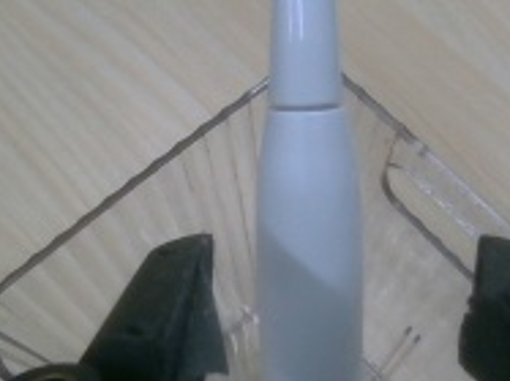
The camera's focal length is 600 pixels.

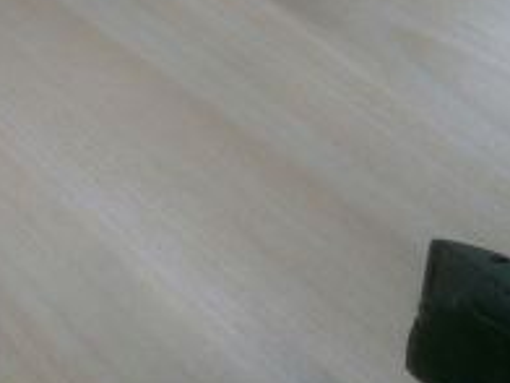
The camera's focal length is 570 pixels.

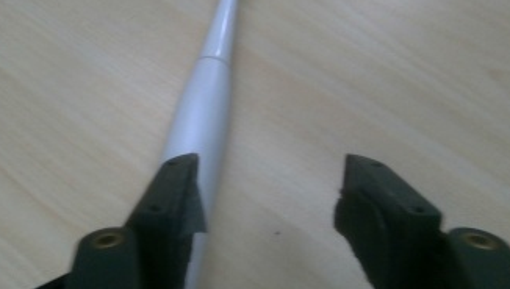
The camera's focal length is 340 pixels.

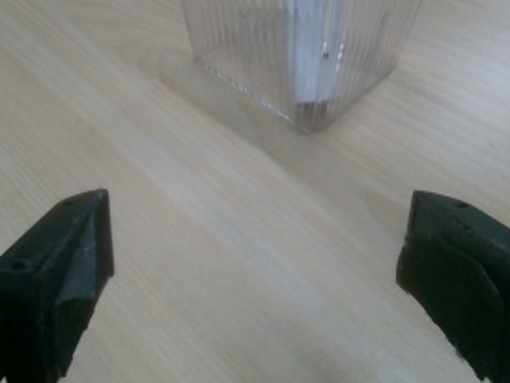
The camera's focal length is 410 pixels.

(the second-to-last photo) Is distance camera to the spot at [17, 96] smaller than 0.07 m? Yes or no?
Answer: no
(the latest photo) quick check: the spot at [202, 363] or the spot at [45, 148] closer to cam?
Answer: the spot at [202, 363]
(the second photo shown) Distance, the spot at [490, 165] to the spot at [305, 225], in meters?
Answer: ~0.056 m
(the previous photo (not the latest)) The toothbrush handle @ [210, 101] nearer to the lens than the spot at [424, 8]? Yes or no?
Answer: yes
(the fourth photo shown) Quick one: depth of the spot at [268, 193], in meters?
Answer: ~0.196 m
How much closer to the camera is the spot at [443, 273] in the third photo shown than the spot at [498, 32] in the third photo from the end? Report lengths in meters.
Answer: 0.134 m
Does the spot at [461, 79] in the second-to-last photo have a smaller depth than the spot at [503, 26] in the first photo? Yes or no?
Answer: yes
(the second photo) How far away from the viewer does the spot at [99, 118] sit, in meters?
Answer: ~0.170 m
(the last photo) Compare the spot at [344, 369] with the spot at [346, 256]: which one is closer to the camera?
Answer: the spot at [344, 369]
